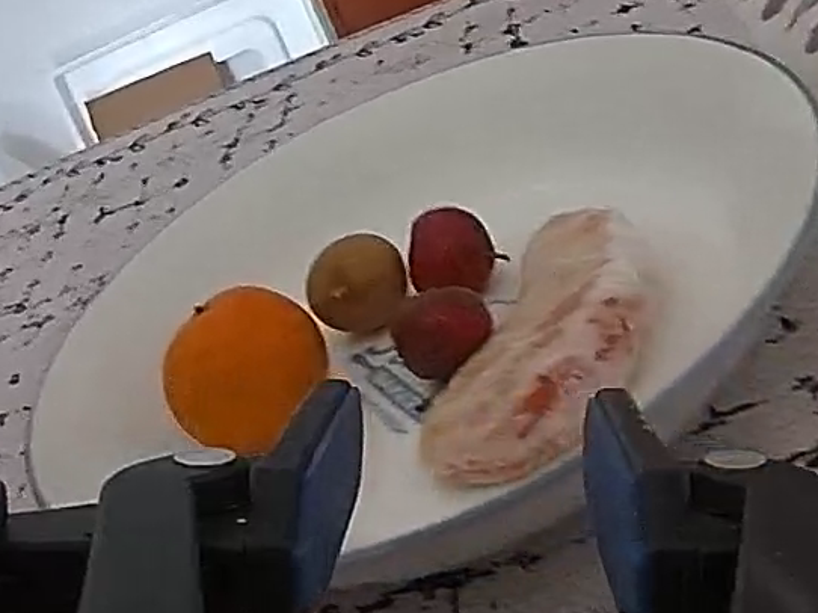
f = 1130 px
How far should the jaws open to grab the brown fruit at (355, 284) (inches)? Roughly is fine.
About 1 inch.

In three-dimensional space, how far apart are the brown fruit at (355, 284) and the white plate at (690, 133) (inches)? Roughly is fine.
About 4 inches.

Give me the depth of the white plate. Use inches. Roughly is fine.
About 11 inches.

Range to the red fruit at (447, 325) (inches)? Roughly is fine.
About 10 inches.

